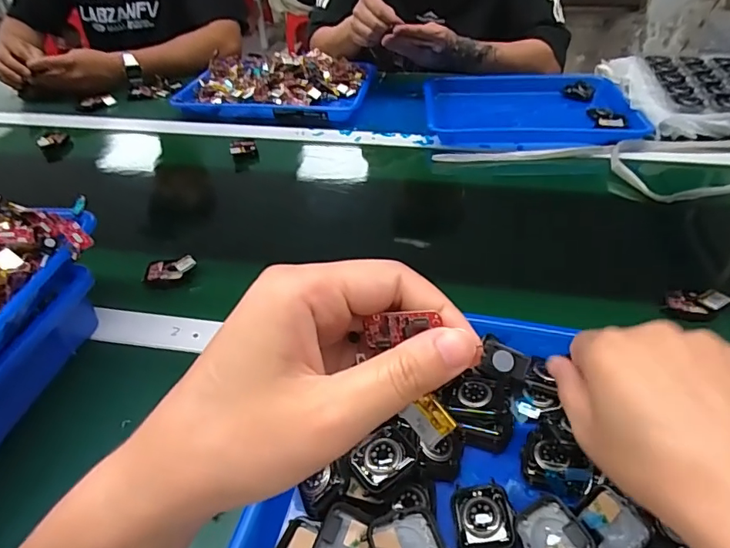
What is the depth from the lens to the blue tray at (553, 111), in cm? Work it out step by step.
Edge pixels: (426, 124), (650, 121)
Real span across the line of sight ≈ 37.0 cm
Apparent span = √((650 − 426)² + (124 − 121)²) = 224 px
Focal length ≈ 490 px
Depth = focal length × real span / apparent span = 490 × 37.0 / 224 = 80.9 cm
